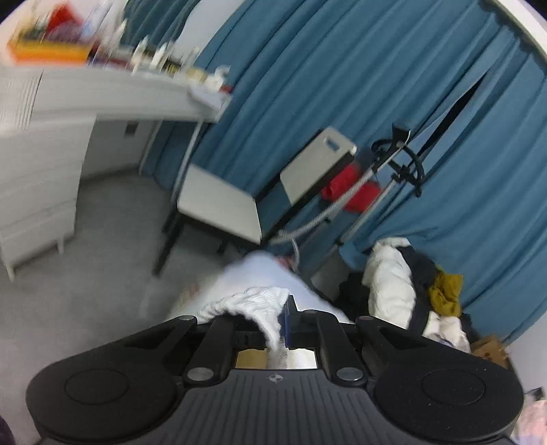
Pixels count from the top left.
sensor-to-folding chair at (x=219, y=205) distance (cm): 109.2
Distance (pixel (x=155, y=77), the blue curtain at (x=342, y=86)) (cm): 88.6
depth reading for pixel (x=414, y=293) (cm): 105.4
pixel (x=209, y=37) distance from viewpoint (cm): 120.3
